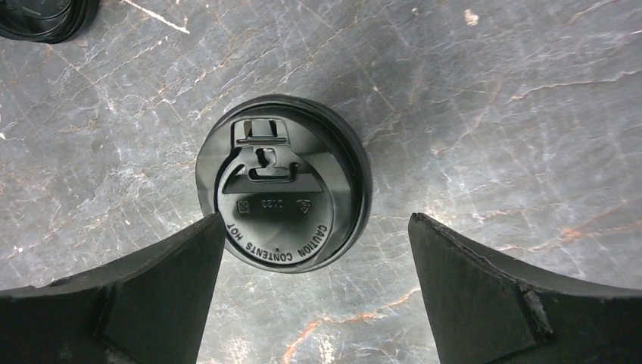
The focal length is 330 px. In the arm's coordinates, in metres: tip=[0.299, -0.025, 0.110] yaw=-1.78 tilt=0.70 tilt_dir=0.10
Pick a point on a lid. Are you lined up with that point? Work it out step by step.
Lid: at (284, 177)
Spot straight below the gripper: (315, 219)
Offset right in the picture ~ -0.014 m
Offset up in the picture ~ 0.019 m
Picture right, in the arm's axes = (cos(yaw), sin(yaw)) = (cos(-1.78), sin(-1.78)) = (-0.208, -0.978)
Picture up, in the arm's axes = (-sin(yaw), cos(yaw)) = (0.978, -0.208)
Move = offset right * picture right + offset up * picture up = -0.014 * (-0.208, -0.978) + 0.019 * (0.978, -0.208) = (0.021, 0.010) m
New position = tip + move = (0.299, -0.025) + (0.021, 0.010) = (0.320, -0.015) m
Distance to move = sqrt(0.021**2 + 0.010**2) = 0.023 m
Lined up (within 0.02 m)? 0.023 >= 0.02, so no
